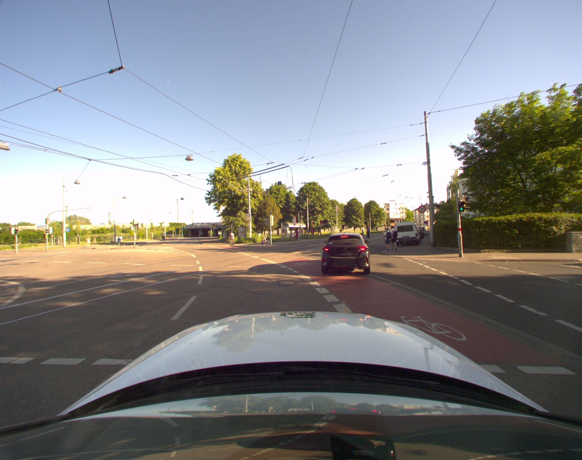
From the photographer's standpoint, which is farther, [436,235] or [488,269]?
[436,235]

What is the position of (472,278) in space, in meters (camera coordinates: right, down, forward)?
(5.33, 1.47, 6.54)

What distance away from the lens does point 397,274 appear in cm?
733

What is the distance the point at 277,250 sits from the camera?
60.1ft

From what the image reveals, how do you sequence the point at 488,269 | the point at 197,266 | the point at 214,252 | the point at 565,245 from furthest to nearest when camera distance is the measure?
the point at 214,252
the point at 565,245
the point at 197,266
the point at 488,269

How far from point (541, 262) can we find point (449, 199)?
5568 centimetres

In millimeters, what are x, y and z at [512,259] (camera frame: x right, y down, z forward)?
(9944, 1377, 9957)

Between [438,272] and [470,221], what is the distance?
24.4ft

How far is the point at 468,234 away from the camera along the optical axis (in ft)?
42.0

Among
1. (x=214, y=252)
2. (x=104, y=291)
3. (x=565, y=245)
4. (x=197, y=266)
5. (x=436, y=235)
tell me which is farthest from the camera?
(x=214, y=252)

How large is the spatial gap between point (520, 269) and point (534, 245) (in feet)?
19.8

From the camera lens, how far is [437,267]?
857 centimetres

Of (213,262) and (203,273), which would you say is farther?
(213,262)

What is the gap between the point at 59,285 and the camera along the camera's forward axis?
7.20 meters

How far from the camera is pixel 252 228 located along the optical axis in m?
41.4

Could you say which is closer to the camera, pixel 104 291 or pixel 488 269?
pixel 104 291

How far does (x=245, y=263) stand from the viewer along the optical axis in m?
11.1

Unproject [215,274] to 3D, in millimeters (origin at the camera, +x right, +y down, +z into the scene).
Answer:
(-3089, 1728, 8412)

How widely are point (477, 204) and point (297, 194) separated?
3856 cm

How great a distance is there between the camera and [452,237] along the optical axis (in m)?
13.9

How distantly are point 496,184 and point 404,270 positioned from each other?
42.1 feet

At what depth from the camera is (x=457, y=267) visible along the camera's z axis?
8499 mm

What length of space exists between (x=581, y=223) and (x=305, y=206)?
41.2 metres
